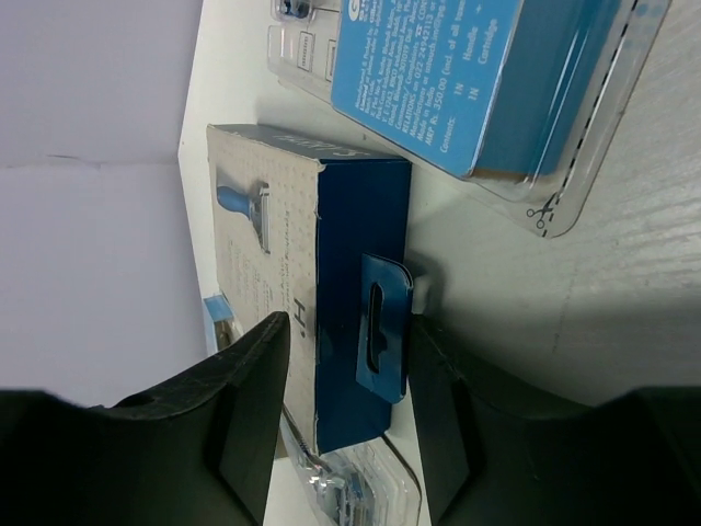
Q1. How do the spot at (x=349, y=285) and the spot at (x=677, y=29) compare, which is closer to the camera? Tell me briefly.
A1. The spot at (x=677, y=29), I think.

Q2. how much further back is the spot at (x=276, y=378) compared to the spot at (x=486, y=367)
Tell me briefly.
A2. By about 1.1 in.

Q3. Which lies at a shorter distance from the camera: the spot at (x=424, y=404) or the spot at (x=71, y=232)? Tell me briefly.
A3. The spot at (x=424, y=404) sits closer.

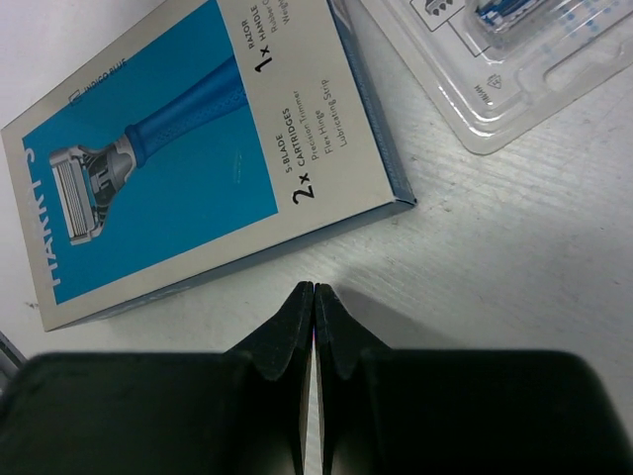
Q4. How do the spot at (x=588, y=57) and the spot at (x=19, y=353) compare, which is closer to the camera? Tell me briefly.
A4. The spot at (x=588, y=57), I think.

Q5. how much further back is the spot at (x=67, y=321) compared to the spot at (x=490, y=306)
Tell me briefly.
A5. By about 1.8 in.

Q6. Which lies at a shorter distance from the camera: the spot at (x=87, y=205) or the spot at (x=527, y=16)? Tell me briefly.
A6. The spot at (x=527, y=16) sits closer.

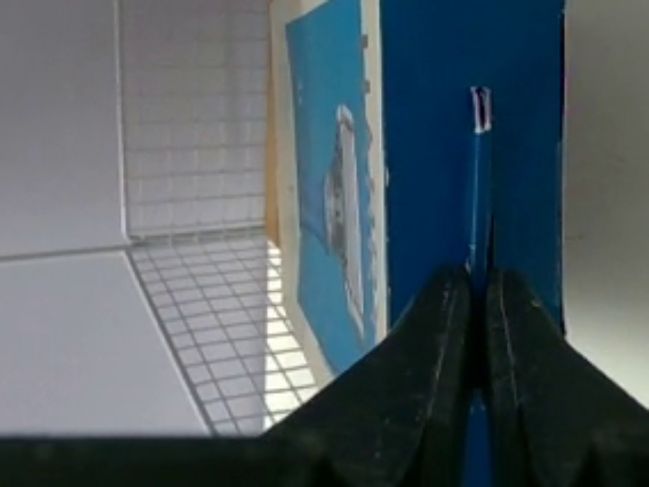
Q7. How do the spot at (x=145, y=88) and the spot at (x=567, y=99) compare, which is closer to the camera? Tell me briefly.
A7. The spot at (x=567, y=99), I think.

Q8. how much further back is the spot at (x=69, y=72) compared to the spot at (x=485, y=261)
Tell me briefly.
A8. By about 11.9 in.

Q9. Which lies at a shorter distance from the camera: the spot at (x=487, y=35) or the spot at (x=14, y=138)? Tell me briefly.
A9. The spot at (x=487, y=35) sits closer.

